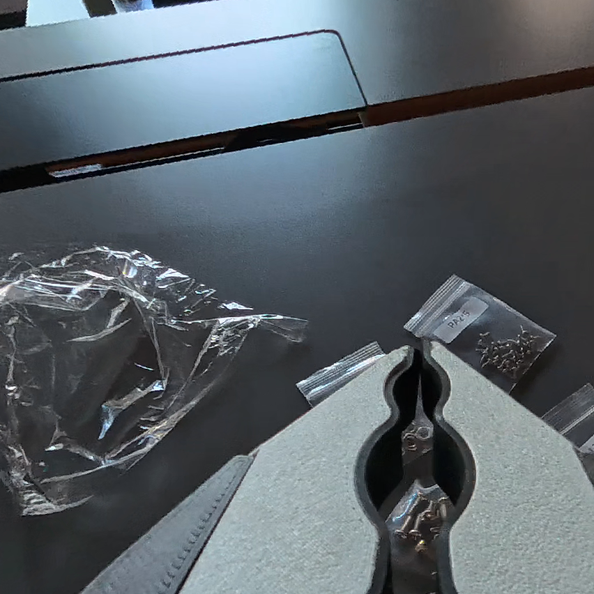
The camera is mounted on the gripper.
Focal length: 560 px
The dark bench near x=480, y=224 and point x=22, y=106 are 301 millimetres apart.
Comparing the dark bench near x=480, y=224 with point x=22, y=106, the object at greater depth is point x=22, y=106.
Point x=40, y=235 lies at a distance from point x=143, y=282 of about 76 millimetres.
The distance from the camera to point x=546, y=226 is 290 millimetres.
Measured from the camera, point x=539, y=264 is 274 millimetres away.
The distance from the camera to point x=461, y=442 is 92 millimetres.
